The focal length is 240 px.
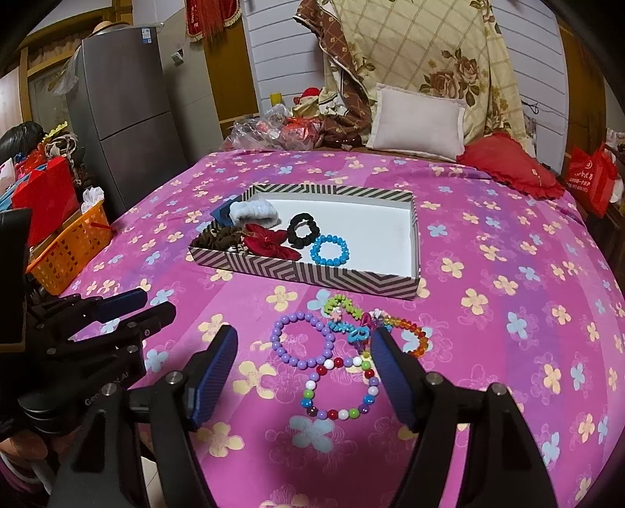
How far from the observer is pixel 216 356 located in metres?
0.091

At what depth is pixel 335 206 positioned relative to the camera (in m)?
0.442

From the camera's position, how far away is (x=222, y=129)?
1371 millimetres

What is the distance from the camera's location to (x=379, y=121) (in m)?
0.843

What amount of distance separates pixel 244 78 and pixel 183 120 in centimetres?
69.0

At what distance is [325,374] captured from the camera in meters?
0.209

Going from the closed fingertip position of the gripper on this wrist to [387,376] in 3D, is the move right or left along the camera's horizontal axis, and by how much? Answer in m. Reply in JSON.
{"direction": "right", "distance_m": 0.037}

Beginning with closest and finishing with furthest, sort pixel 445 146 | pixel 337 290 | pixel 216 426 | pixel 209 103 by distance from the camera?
pixel 216 426, pixel 337 290, pixel 445 146, pixel 209 103

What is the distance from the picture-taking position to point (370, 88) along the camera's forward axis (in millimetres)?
836

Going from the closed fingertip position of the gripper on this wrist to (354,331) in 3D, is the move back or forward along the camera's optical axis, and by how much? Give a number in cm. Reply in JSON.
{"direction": "forward", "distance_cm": 10.0}

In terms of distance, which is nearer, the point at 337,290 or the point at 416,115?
the point at 337,290

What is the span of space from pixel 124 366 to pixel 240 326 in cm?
17.9

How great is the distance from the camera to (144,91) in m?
0.899

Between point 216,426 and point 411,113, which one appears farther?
point 411,113

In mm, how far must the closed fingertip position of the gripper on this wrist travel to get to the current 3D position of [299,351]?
117

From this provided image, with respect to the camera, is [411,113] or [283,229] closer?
[283,229]

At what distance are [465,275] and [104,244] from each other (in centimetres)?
80.6

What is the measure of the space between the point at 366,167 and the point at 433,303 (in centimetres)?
45.1

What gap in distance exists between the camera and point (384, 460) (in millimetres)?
140

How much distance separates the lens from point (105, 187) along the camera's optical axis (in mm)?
989

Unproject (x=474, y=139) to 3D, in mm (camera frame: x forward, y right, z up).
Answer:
(714, 740, 548)

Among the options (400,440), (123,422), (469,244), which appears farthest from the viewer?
(469,244)

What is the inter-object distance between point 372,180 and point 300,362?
0.432 m

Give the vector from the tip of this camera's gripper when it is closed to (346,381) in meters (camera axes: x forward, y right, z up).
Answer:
(0.073, 0.041, -0.070)

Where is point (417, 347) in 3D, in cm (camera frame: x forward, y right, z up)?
(21.5, 11.9, -8.2)

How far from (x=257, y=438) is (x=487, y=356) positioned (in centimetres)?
24.5

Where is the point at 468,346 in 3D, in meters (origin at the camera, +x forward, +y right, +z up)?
(0.200, 0.179, -0.085)
